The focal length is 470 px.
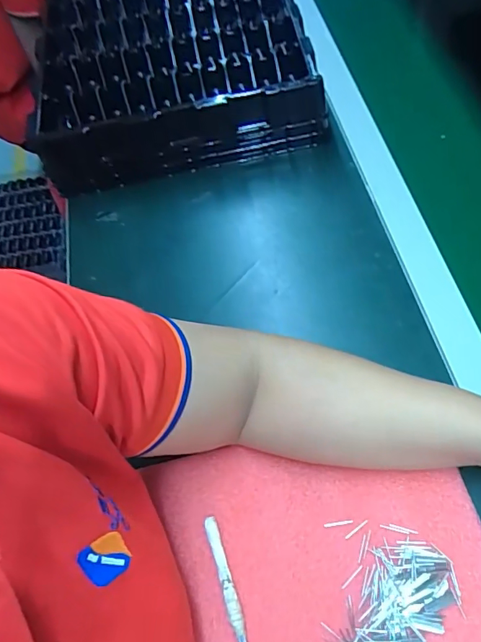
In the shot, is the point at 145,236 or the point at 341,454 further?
the point at 145,236

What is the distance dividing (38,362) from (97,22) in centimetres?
64.8

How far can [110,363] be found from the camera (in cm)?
27.8

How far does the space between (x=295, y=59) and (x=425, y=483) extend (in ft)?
1.749

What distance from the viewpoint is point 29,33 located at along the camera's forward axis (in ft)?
3.142

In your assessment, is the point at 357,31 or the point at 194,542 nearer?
the point at 194,542

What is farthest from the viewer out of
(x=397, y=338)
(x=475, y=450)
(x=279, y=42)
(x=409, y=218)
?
(x=279, y=42)

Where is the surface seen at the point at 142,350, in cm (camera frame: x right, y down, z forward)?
(-5.8, 2.1, 30.0)

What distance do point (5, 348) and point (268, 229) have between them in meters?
0.378

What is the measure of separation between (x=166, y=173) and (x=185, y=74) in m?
0.126

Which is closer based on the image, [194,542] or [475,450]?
[475,450]

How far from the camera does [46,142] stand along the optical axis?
0.618m

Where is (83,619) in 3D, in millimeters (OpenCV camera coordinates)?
(-77, 148, 222)

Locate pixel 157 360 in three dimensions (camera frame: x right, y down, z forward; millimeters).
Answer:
(-50, 28, 310)

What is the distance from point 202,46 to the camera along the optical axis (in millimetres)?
684

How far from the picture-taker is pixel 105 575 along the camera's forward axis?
238 millimetres

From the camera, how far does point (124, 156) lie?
0.619 metres

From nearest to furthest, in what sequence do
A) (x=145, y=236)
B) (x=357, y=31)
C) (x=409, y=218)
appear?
(x=409, y=218) < (x=145, y=236) < (x=357, y=31)

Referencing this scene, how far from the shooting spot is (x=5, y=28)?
97.4 cm

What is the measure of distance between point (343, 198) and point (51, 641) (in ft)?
1.623

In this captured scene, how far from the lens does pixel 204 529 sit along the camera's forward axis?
35.3 centimetres

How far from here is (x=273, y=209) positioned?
57.9 centimetres

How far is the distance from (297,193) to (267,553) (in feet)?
1.353
